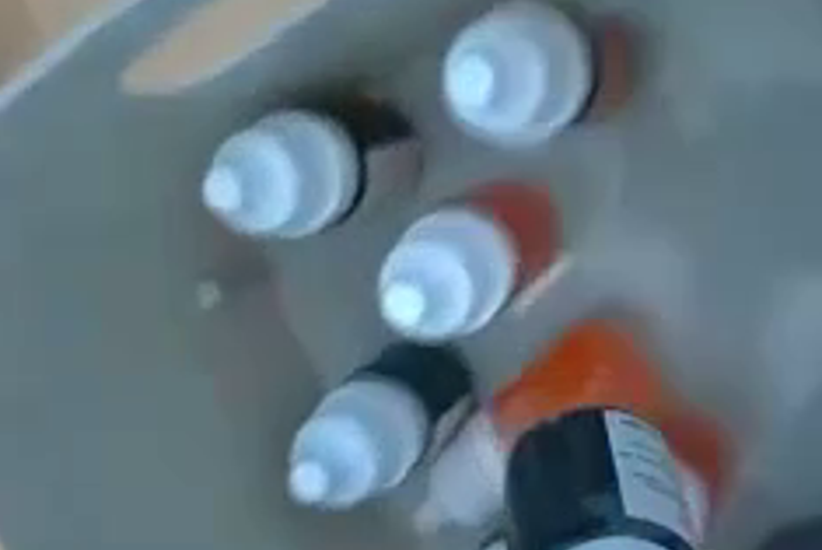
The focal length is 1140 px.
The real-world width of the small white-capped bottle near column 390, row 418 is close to 0.018 m.
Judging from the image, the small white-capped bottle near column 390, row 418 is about 0.038 m long.
